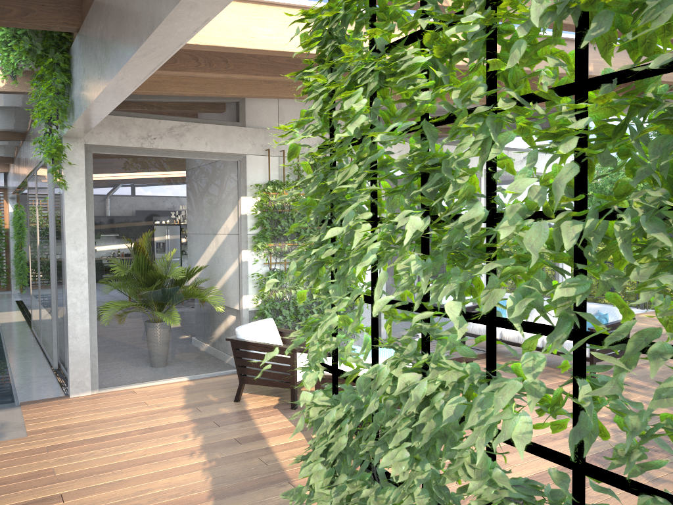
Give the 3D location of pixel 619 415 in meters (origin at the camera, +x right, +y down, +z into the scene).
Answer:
(0.47, 0.27, 0.96)

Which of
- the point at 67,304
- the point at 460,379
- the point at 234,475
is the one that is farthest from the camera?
the point at 67,304

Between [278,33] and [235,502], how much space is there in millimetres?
3559

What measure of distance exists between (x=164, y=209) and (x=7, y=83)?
2.43 meters

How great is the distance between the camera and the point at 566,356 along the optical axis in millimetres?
1137

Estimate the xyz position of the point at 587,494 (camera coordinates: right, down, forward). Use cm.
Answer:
(163, 157, 379)

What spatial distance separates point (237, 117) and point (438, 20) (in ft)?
19.8

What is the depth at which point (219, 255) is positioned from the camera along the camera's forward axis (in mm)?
6967

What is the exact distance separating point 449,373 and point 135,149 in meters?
5.87

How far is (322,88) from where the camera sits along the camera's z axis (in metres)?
1.51

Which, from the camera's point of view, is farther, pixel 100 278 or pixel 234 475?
pixel 100 278

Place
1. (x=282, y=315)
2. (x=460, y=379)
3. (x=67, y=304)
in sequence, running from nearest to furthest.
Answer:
(x=460, y=379) → (x=67, y=304) → (x=282, y=315)

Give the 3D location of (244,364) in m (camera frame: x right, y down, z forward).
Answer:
(-0.92, 1.12, 5.83)

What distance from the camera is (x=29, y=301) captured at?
14.8 meters

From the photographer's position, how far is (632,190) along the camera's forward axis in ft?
2.82

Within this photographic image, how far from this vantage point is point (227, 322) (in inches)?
277

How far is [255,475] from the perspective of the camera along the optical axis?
4.13 metres

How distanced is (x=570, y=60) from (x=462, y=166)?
0.93 ft

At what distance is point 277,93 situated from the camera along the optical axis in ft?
22.0

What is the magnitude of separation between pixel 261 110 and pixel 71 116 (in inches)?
95.1

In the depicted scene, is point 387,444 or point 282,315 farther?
point 282,315

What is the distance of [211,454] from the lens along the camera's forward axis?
4.53 m

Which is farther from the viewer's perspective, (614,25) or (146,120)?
(146,120)
